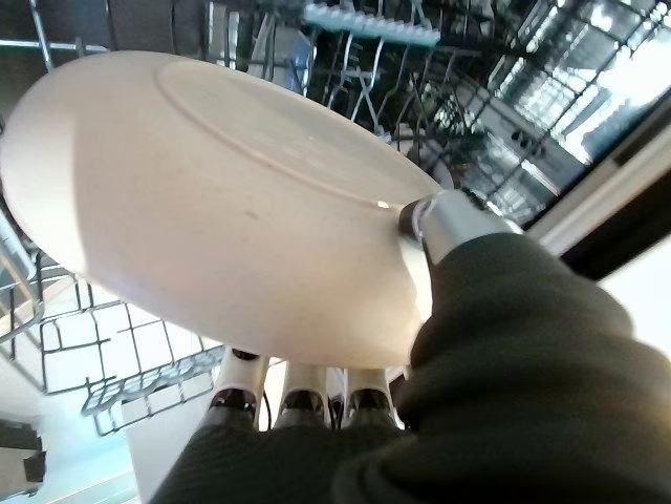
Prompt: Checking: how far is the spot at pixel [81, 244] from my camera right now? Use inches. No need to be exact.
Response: 3 inches

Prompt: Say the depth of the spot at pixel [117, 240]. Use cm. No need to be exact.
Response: 9 centimetres

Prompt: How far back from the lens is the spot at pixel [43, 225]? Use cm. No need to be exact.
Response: 9 centimetres

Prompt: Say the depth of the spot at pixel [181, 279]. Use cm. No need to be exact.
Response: 9 centimetres

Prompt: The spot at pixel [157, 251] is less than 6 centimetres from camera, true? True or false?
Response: false

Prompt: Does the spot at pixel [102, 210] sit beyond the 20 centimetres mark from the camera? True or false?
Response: false

